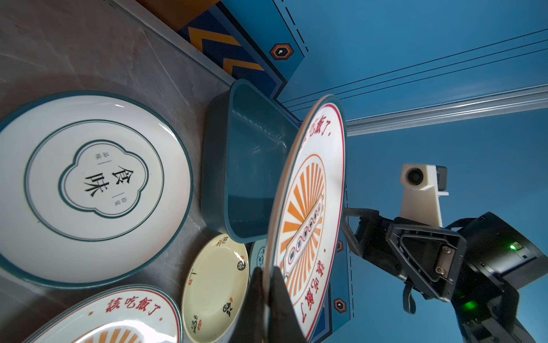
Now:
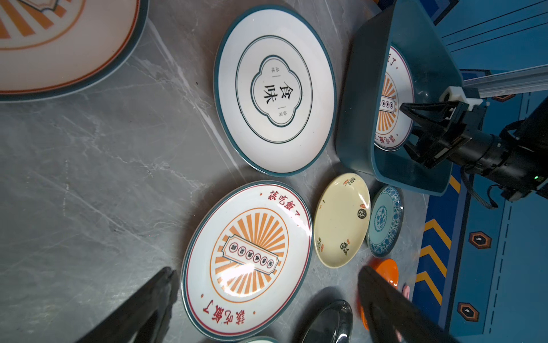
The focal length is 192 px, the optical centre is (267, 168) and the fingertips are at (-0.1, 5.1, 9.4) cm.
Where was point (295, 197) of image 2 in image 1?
[150, 292]
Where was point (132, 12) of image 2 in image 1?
out of view
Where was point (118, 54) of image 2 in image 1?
out of view
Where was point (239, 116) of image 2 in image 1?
[35, 228]
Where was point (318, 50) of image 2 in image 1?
[161, 127]
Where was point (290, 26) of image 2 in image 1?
[118, 107]
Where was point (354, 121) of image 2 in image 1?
[211, 189]
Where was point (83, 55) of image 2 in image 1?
out of view
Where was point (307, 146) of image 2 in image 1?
[162, 226]
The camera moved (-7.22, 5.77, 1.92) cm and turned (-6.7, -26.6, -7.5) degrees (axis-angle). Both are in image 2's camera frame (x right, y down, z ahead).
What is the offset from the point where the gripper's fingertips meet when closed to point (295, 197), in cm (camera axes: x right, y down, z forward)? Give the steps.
Same point in image 1: (150, 292)
Lens distortion: small
With the camera's turn undone = (150, 292) rotated by (6.7, 26.6, 7.5) degrees = (244, 239)
Shift in x = 244 - 295 = -51 px
Pixels from centre = 244 - 267 = -23 px
Depth = (focal length × move right - pixels from centre × move ahead) / shift = (192 × (-7.22) - (-23) × 1.92) / (-51) = (-1386.24 - (-44.16)) / (-51) = -1342.08 / (-51) = 26.3 cm
Right of the camera ≈ 3.9 cm
Down from the camera ≈ 3.7 cm
From the fingertips = (right, down, depth) - fingertips = (3.9, 3.7, 26.3) - (-0.1, 5.1, 9.4) = (4.0, -1.4, 16.9) cm
Between the fingers? no
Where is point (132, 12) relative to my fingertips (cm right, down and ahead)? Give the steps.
Same point in image 1: out of view, so can't triangulate
Estimated depth ≈ 14.8 cm
Right of the camera ≈ -10.3 cm
Down from the camera ≈ -11.2 cm
From the fingertips = (right, down, depth) - fingertips = (-10.3, -11.2, 14.8) - (-0.1, 5.1, 9.4) = (-10.2, -16.3, 5.4) cm
Between the fingers? no
